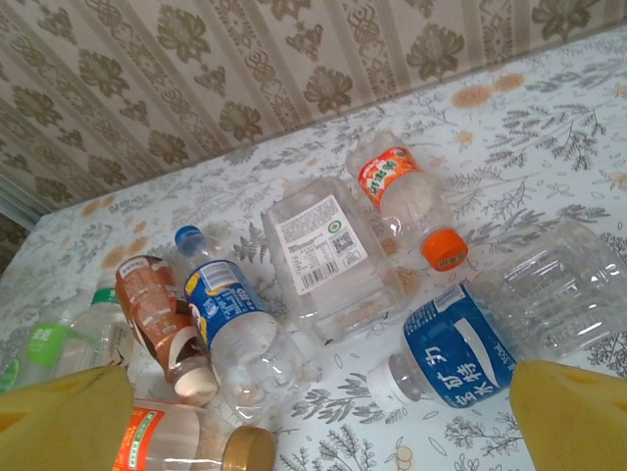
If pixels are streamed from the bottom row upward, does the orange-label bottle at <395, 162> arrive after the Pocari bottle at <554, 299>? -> Yes.
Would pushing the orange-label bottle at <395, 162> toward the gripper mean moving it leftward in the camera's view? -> Yes.
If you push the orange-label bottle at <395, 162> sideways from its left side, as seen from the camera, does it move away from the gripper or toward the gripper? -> Away from the gripper.
